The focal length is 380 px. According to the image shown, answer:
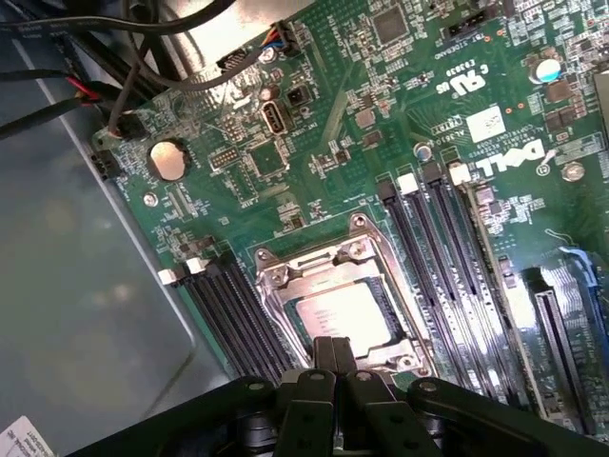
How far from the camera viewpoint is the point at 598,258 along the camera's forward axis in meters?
0.156

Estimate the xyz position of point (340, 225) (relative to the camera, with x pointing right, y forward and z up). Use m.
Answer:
(0.018, 0.189, 0.004)

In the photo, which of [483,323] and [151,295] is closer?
[483,323]

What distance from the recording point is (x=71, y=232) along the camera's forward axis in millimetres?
178

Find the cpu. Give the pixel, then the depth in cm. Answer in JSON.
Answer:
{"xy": [344, 318], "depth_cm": 19.9}

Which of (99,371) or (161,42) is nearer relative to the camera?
(99,371)

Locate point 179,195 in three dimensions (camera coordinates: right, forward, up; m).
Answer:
(-0.068, 0.204, 0.020)

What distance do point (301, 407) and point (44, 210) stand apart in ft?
0.497

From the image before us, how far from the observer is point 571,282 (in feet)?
0.572

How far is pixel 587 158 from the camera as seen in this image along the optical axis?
6.08 inches

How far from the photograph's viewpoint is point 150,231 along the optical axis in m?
0.217

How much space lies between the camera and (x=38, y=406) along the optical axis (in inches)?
5.55

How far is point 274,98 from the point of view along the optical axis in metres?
0.167

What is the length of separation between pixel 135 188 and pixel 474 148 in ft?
0.575

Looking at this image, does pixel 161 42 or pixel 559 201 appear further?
pixel 161 42

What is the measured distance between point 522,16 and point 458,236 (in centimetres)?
9.1

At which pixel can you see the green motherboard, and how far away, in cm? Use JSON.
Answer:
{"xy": [314, 114], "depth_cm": 17.3}

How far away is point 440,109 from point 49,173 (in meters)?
0.183

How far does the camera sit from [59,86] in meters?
0.196

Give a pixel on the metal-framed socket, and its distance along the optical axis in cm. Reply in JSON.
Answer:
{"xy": [276, 285], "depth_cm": 20.3}
